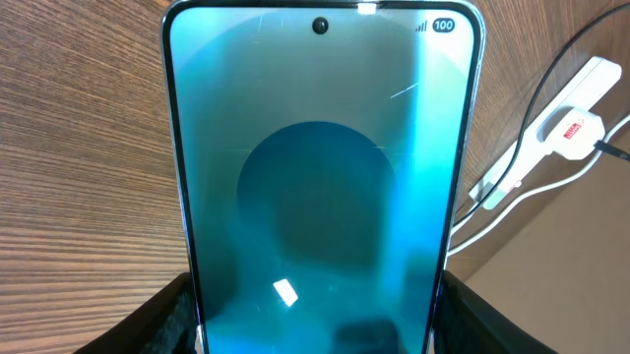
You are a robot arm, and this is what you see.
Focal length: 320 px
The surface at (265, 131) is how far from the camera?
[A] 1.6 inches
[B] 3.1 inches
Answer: B
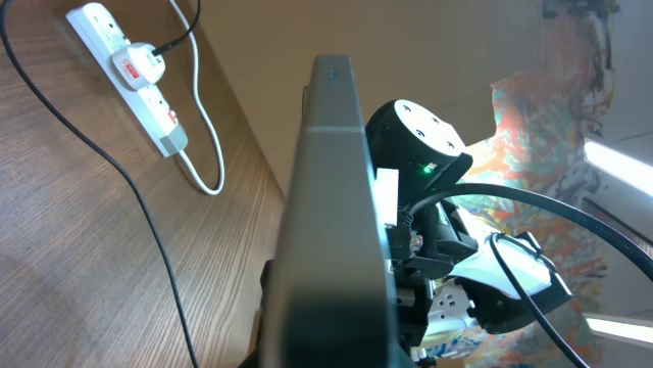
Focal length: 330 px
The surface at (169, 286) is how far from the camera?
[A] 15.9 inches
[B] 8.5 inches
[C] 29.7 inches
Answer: A
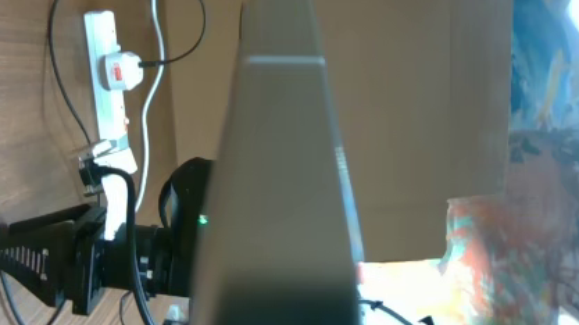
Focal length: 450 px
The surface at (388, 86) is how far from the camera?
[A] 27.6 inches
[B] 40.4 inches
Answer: B
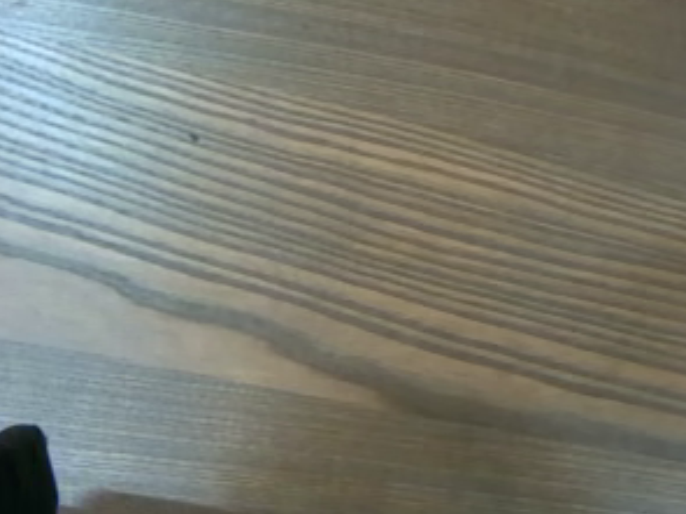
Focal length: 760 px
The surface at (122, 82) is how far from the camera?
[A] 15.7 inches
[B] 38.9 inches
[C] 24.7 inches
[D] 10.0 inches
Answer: A
